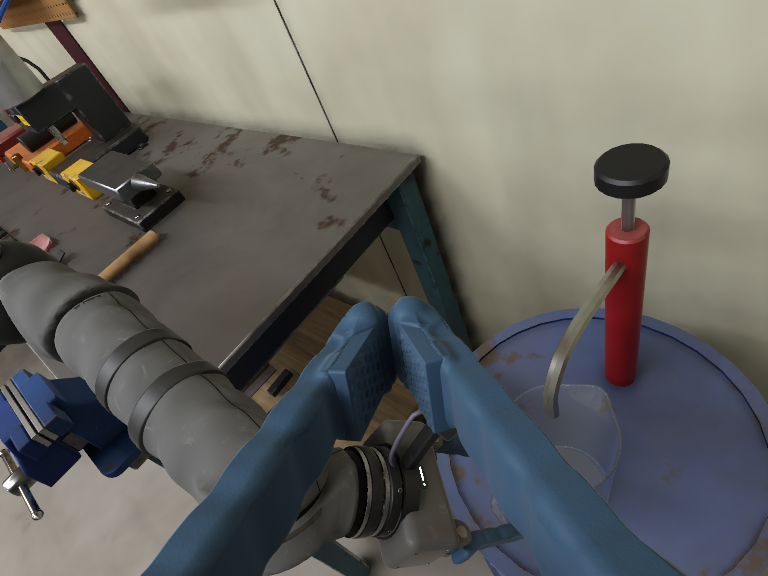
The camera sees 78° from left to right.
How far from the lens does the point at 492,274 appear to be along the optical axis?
1.081m

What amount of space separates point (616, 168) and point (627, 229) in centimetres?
7.7

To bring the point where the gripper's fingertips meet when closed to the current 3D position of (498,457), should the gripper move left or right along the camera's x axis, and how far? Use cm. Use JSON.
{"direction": "right", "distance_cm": 2.1}

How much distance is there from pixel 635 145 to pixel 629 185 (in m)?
0.053

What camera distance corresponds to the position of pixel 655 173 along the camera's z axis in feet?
1.310

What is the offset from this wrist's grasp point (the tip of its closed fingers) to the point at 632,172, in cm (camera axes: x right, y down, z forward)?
(21.0, -11.7, 23.3)

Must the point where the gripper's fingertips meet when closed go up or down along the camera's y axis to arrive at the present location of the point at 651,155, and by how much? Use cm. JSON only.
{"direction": "up", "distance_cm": 13.3}

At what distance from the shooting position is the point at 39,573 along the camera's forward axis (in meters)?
1.605

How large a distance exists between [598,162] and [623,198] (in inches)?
1.63

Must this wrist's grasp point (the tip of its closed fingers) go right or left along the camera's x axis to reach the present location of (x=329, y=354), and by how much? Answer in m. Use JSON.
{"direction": "left", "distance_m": 0.020}

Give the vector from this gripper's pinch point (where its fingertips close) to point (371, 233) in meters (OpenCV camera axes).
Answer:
(-0.029, -0.129, 0.797)

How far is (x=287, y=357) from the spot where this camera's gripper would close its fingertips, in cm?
146.1

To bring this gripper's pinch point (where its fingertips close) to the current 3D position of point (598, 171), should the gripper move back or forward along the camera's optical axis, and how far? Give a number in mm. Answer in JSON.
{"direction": "forward", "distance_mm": 248}

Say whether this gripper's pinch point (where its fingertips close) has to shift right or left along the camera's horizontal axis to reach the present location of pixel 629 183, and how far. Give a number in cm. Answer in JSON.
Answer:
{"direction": "right", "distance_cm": 20.4}

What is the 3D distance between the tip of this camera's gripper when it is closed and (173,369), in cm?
23.7

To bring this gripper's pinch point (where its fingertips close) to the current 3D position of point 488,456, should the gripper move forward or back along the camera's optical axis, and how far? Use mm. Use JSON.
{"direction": "back", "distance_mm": 67}

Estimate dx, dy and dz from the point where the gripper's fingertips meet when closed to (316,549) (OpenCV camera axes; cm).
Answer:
(-4.6, 14.8, 12.6)

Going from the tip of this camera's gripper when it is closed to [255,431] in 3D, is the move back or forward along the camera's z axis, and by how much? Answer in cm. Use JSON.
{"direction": "forward", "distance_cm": 14.6}

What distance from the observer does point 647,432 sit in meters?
0.608

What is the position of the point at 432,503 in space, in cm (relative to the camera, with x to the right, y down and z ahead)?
(3.6, 15.8, 35.0)
